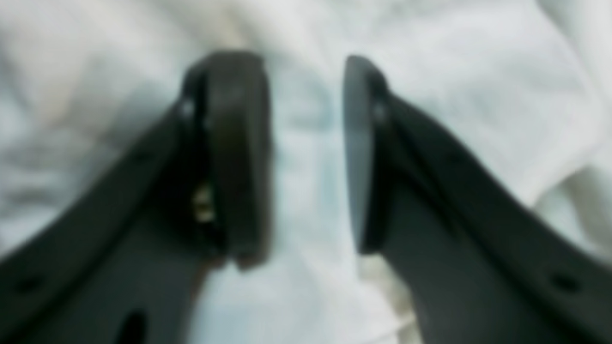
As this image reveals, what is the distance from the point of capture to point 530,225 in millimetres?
71

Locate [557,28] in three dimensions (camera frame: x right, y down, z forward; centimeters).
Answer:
(6.5, -3.7, 11.8)

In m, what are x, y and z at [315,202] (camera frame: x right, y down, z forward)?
(0.002, 0.007, 0.116)

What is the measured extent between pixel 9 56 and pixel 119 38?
0.025m

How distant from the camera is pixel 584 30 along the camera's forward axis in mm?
120

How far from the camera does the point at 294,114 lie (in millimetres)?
113

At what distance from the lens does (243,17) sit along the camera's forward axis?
0.370ft

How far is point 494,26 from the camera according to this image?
11.6cm

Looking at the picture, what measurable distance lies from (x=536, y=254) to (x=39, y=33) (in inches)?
4.35

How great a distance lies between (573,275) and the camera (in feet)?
0.203

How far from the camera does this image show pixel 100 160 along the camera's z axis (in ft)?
0.377

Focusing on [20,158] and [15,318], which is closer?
[15,318]

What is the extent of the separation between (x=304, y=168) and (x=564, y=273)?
0.064m

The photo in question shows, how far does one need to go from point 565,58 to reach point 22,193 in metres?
0.141

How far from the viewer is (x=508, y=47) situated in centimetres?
11.7

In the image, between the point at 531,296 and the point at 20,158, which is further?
the point at 20,158

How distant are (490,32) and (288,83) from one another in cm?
5.3

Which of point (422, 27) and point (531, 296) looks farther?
point (422, 27)

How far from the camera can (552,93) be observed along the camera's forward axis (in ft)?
0.399

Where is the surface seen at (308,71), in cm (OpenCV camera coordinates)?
(0.1, -2.5, 11.4)

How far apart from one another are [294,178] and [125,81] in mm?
48
